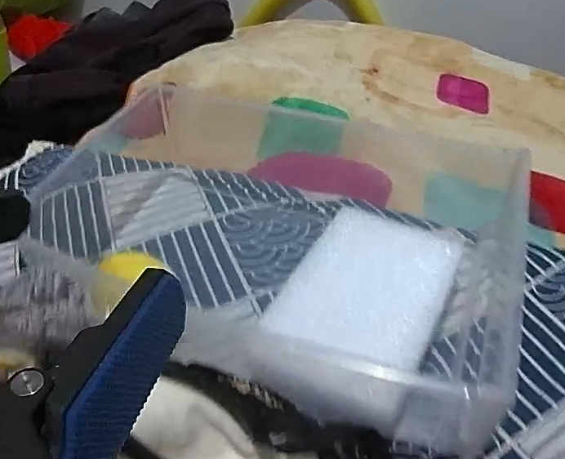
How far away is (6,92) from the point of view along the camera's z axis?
74.0 centimetres

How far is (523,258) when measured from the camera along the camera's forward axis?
20.5 cm

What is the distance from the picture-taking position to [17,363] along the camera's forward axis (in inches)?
7.94

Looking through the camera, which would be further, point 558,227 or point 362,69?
point 362,69

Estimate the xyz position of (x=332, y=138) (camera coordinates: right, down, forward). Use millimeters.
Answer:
(31, -57, 310)

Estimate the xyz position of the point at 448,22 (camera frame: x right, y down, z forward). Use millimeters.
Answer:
(512, -646, 1426)

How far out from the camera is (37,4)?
1.487 m

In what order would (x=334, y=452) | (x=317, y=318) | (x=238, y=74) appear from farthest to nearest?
(x=238, y=74)
(x=317, y=318)
(x=334, y=452)

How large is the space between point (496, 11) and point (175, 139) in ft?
4.496

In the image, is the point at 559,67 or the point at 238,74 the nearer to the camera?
the point at 238,74

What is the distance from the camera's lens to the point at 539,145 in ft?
2.104

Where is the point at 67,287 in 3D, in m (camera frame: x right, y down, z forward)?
(-0.097, 0.028, 0.212)

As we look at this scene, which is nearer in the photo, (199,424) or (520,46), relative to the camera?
(199,424)

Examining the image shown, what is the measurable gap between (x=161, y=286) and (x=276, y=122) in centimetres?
22.9

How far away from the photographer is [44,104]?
2.445 ft

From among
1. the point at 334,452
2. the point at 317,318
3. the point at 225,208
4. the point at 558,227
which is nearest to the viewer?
the point at 334,452

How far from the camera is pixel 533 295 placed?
278 mm

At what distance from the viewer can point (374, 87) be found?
0.697 metres

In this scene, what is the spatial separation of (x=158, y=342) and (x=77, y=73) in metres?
0.804

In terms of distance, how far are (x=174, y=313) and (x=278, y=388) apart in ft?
0.399

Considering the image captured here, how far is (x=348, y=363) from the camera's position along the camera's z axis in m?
0.183

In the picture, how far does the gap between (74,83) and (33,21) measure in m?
0.502

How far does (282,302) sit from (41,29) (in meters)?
1.124
